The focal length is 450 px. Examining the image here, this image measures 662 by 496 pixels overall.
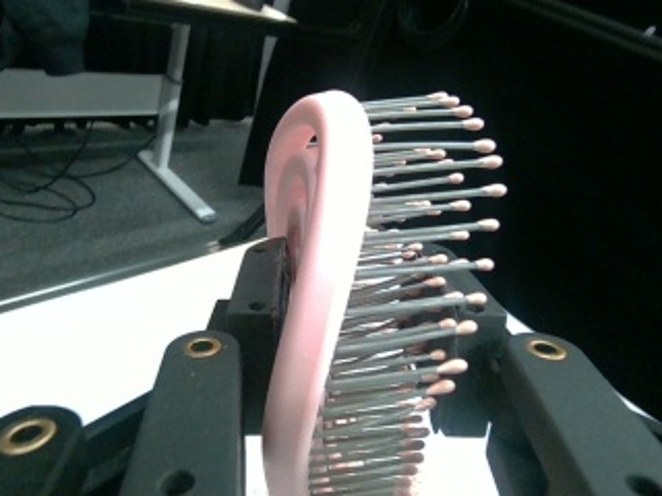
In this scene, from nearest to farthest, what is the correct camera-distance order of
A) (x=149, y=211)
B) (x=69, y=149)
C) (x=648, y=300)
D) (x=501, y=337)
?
(x=501, y=337) → (x=648, y=300) → (x=149, y=211) → (x=69, y=149)

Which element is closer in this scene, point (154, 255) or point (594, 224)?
point (594, 224)

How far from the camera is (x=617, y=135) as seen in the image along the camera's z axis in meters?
1.09

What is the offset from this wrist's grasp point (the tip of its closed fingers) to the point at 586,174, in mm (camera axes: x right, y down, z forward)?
(626, -189, 1027)

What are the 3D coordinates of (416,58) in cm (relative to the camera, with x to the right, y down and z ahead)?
(25.5, -57.0, 136.4)

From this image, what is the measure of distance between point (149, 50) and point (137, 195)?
1.677ft

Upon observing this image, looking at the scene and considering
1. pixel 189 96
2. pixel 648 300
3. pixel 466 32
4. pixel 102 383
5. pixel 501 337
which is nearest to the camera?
pixel 501 337

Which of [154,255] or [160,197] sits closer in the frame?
[154,255]

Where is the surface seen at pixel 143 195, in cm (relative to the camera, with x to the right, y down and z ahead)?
(-69.3, -19.5, 162.0)

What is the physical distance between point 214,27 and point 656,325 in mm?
1305

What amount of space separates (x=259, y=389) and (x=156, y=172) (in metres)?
1.82

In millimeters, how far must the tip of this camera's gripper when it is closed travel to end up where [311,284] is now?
49

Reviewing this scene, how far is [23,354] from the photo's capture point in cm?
32.0

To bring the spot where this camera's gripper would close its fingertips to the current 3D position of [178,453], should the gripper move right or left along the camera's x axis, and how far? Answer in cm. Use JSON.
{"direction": "left", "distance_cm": 2.0}

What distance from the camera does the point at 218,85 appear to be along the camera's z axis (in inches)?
86.34

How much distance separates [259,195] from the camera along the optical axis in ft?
6.24

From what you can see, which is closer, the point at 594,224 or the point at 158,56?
the point at 594,224

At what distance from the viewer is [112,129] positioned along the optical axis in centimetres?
191.9

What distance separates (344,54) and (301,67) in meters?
0.15

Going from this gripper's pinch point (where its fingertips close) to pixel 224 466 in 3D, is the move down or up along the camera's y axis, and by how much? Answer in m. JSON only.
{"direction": "down", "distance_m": 0.017}

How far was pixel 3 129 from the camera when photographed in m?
1.58

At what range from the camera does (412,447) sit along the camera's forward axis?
0.279 feet

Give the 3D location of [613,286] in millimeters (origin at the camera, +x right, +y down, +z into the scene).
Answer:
(702, 95, 1155)

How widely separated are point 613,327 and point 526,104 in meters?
0.61

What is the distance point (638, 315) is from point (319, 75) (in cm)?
113.7

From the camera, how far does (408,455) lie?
86 mm

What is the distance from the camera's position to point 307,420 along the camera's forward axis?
0.07 meters
